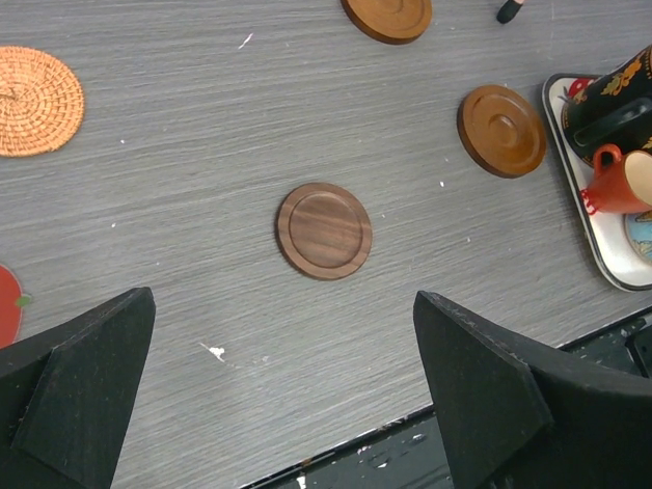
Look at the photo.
Set the gripper width for the dark coaster seen at (x=322, y=223): how wide is it? Give it in mm. Roughly is fine. 88 mm
